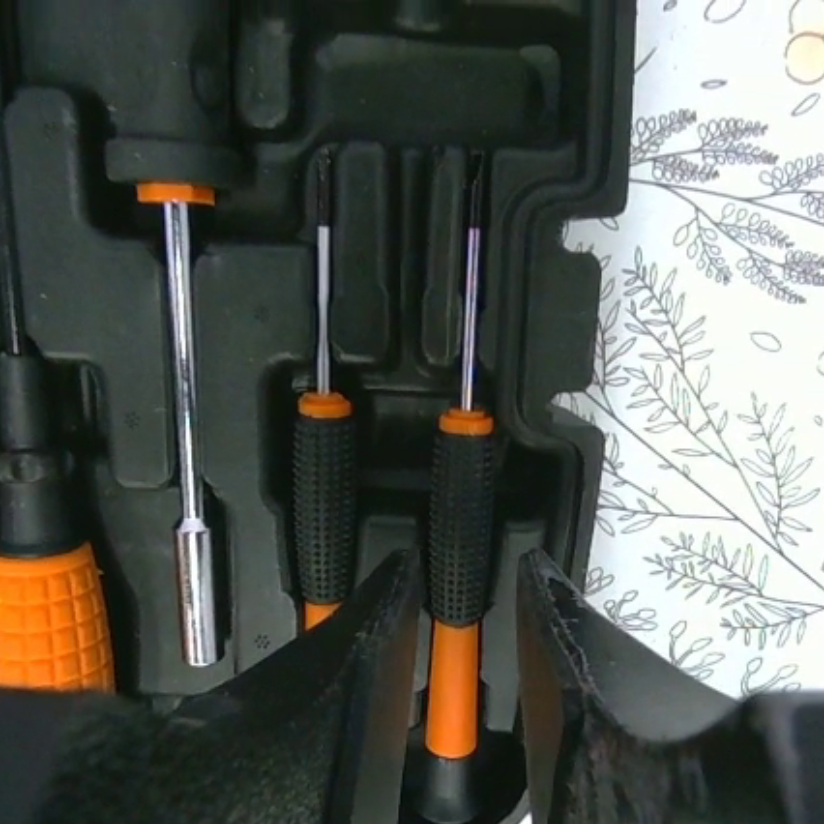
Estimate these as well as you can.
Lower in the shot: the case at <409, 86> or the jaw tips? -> the jaw tips
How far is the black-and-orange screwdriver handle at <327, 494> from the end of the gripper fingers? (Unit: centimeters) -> 3.5 cm
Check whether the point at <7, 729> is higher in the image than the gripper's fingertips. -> no
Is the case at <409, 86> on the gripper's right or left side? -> left
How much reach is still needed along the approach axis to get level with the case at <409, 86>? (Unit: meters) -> 0.081 m
